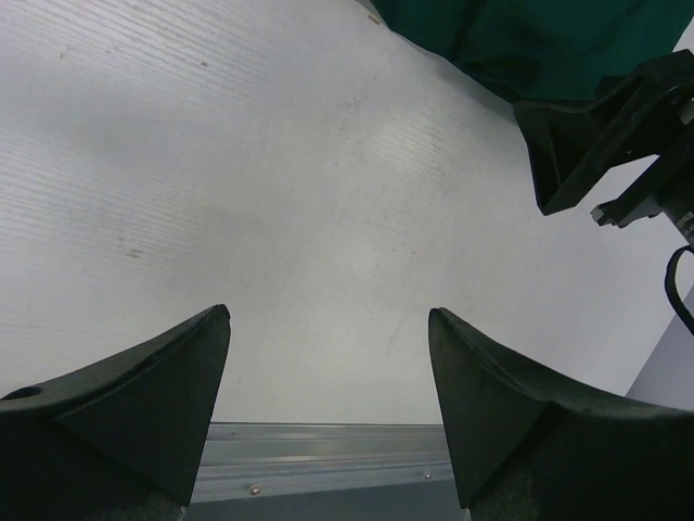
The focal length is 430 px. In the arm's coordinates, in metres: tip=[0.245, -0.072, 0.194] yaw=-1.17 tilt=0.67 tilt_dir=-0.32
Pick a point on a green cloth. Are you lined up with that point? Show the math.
Green cloth: at (528, 49)
Going straight down, the gripper lands at: (222, 200)
Error right in the picture ≈ 0.220 m
Error up in the picture ≈ 0.101 m
Picture right, in the arm's axes = (cos(yaw), sin(yaw)) = (cos(-1.17), sin(-1.17)) = (0.390, -0.921)
Picture up, in the arm's axes = (-sin(yaw), cos(yaw)) = (0.921, 0.390)
Move = error right × picture right + error up × picture up = 0.220 × (0.390, -0.921) + 0.101 × (0.921, 0.390) = (0.179, -0.163) m
New position = tip + move = (0.245, -0.072) + (0.179, -0.163) = (0.424, -0.235) m
Distance to move = √(0.179² + (-0.163)²) = 0.242 m
Lined up (within 0.02 m)? 0.242 ≥ 0.02, so no
